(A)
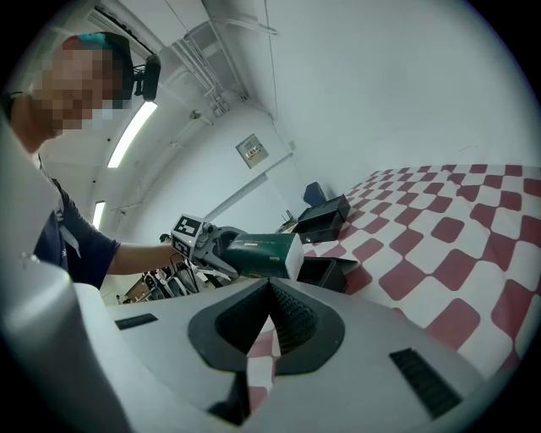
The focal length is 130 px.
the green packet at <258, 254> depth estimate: 0.22 metres
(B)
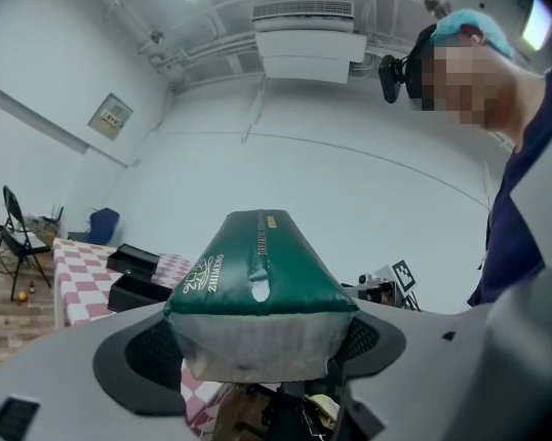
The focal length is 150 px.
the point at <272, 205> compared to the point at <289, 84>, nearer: the point at <272, 205>
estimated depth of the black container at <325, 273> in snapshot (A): 0.22 metres
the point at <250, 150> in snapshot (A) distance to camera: 2.28 metres
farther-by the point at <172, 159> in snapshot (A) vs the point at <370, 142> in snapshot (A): 1.74 metres
